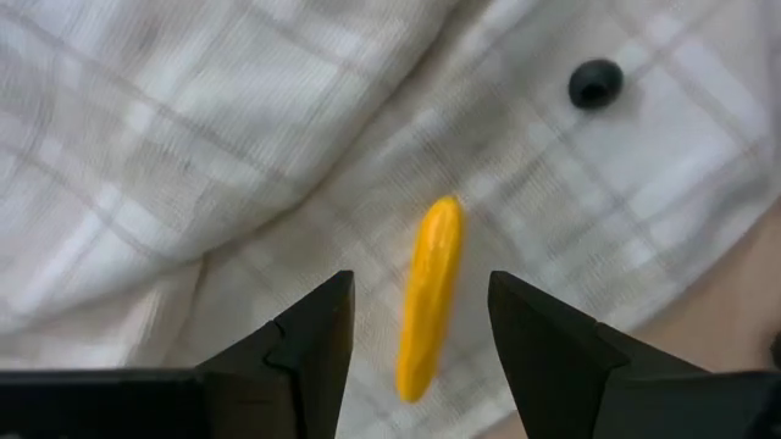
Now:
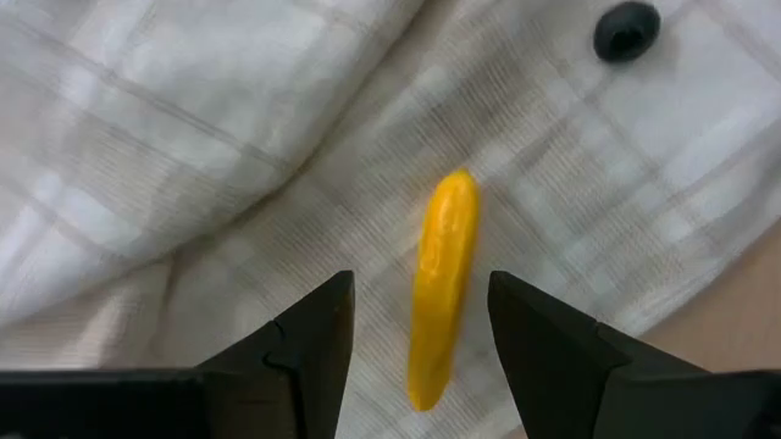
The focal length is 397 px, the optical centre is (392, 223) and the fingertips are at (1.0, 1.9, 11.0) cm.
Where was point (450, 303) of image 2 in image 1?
[436, 309]
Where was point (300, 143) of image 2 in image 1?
[314, 168]
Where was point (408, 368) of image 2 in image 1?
[397, 366]
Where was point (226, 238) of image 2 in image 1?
[248, 245]
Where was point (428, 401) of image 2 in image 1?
[415, 395]
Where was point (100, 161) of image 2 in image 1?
[152, 178]
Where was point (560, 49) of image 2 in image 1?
[540, 96]
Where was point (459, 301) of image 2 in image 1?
[444, 308]
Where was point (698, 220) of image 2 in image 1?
[657, 247]
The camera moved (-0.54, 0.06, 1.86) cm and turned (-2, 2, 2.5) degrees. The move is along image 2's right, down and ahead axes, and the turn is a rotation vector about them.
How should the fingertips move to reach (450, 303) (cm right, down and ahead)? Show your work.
In image 1: (436, 309)
Lens distortion: small
With the camera's turn undone = (436, 309) rotated by (2, -2, -2.5) degrees = (425, 293)
Shift in x = 425 - 450 = -25 px
Pixels from centre = 425 - 392 = 33 px
Depth = (focal length * move right - pixels from centre * move ahead) / shift = (397 * (-0.54) - 33 * 1.86) / (-25) = (-214.38 - 61.38) / (-25) = -275.76 / (-25) = 11.0 cm
Right of the camera = (x - centre x) * depth / focal length = (450 - 392) * 11.0 / 397 = 1.6 cm
Down from the camera = (y - centre y) * depth / focal length = (303 - 223) * 11.0 / 397 = 2.2 cm
From the fingertips = (right, down, depth) - fingertips = (1.6, 2.2, 11.0) - (1.0, 1.9, 11.0) = (0.6, 0.3, 0.0) cm
Between the fingers? yes
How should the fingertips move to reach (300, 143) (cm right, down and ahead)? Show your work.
In image 1: (314, 168)
Lens distortion: small
With the camera's turn undone = (314, 168) rotated by (2, -2, -2.5) degrees = (296, 157)
Shift in y = 157 - 143 = 14 px
Pixels from centre = 157 - 223 = -66 px
Depth = (focal length * move down - pixels from centre * move ahead) / shift = (397 * 0.06 - (-66) * 1.86) / 14 = (23.82 - (-122.76)) / 14 = 146.58 / 14 = 10.5 cm
Right of the camera = (x - centre x) * depth / focal length = (300 - 392) * 10.5 / 397 = -2.4 cm
Down from the camera = (y - centre y) * depth / focal length = (143 - 223) * 10.5 / 397 = -2.1 cm
From the fingertips = (right, down, depth) - fingertips = (-2.4, -2.1, 10.5) - (1.0, 1.9, 11.0) = (-3.4, -4.0, -0.5) cm
Between the fingers? no
